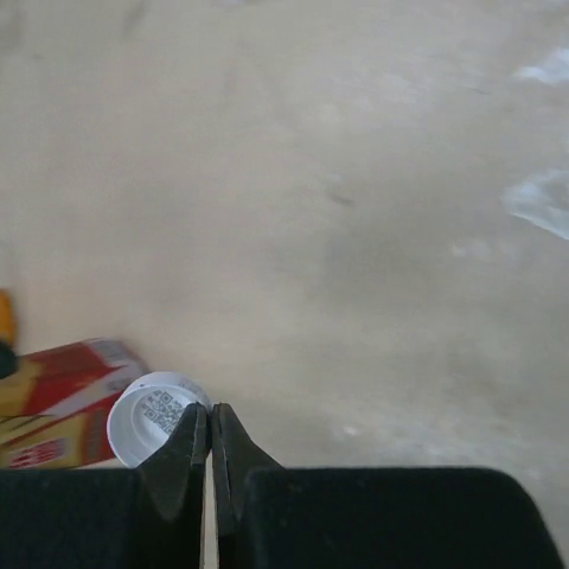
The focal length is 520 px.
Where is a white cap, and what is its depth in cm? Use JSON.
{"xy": [147, 409], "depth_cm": 15.1}
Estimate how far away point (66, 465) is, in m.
0.282
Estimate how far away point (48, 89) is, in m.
0.379
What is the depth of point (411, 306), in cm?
18.7
